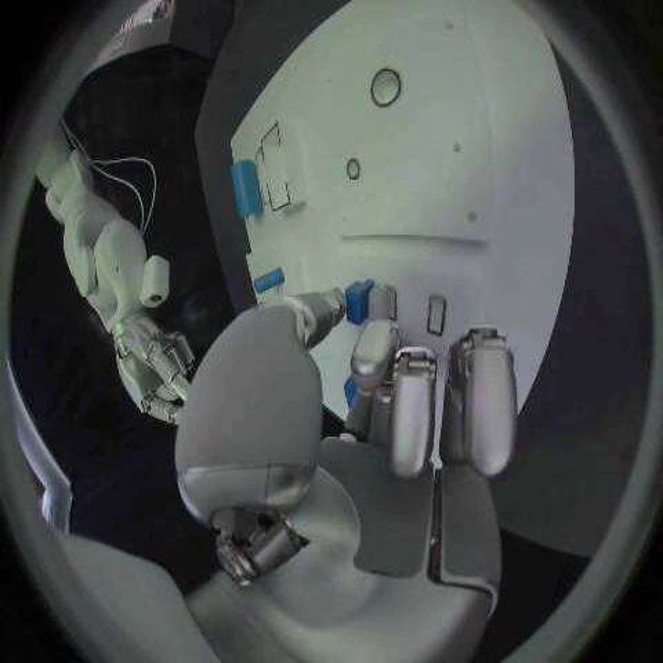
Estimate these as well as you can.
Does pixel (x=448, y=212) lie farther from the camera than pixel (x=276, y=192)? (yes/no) no
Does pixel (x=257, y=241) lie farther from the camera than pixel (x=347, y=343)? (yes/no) yes
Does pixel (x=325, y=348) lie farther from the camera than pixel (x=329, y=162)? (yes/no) yes
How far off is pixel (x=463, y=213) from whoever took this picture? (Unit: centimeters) 8.2 cm
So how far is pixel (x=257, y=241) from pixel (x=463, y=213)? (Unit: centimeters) 24.0 cm
